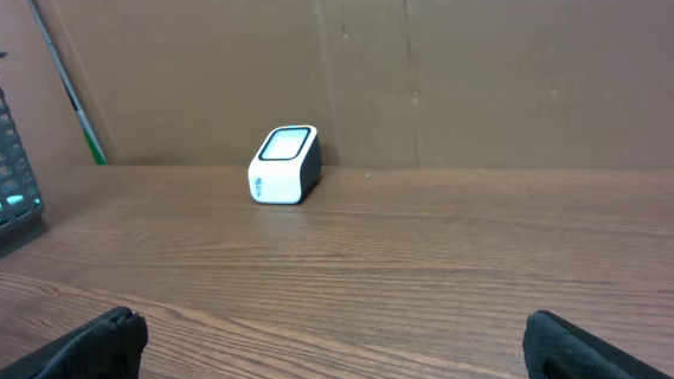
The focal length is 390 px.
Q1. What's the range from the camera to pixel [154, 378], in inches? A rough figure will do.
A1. About 13 inches.

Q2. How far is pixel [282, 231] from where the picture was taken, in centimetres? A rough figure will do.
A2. About 52 centimetres.

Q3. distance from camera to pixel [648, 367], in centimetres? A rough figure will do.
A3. About 7 centimetres.

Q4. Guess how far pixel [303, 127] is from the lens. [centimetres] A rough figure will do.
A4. About 64 centimetres.

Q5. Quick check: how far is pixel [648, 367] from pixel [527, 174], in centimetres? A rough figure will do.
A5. About 54 centimetres.

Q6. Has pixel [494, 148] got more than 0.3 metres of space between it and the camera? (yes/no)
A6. Yes.

